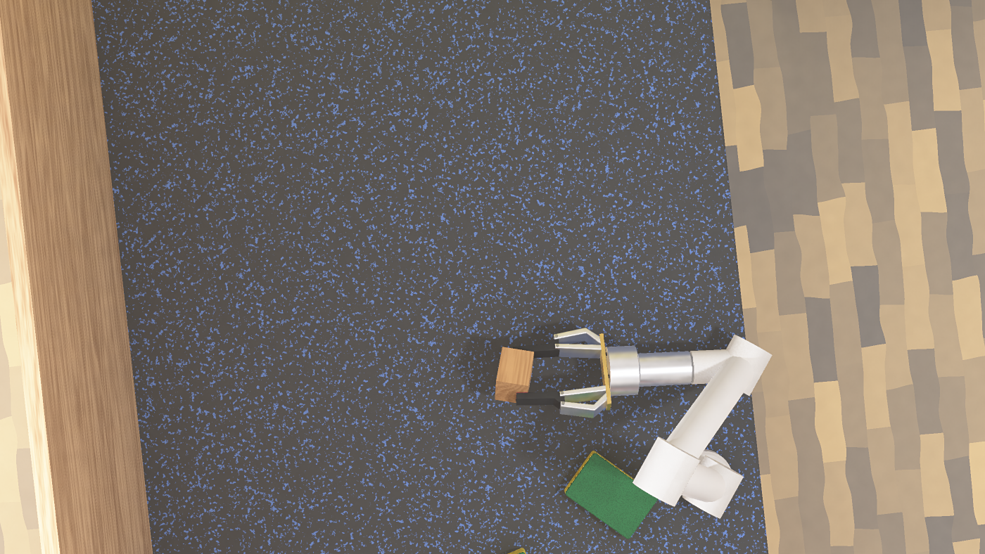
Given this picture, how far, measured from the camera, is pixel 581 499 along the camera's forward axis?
2340 millimetres

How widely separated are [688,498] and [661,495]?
0.232 m

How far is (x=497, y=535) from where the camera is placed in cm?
237.4

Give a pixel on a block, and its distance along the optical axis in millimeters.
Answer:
(513,373), 2258 millimeters

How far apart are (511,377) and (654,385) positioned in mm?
198

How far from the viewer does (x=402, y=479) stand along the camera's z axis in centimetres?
237.2

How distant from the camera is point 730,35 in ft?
9.788

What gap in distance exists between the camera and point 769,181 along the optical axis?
2.987 meters

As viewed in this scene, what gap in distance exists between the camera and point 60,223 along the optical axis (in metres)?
2.050

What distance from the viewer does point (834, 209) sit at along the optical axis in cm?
298.8

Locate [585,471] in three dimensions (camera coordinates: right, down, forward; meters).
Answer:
(0.129, 0.269, 2.340)

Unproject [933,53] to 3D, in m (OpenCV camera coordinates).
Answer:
(0.779, -0.396, 2.986)

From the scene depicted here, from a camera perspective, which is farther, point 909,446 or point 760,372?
point 909,446

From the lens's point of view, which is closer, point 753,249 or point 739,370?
point 739,370

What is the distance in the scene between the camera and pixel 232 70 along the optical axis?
93.06 inches

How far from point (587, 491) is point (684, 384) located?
0.670 ft

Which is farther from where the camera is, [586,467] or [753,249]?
[753,249]

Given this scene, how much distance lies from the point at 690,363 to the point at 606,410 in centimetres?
12.9
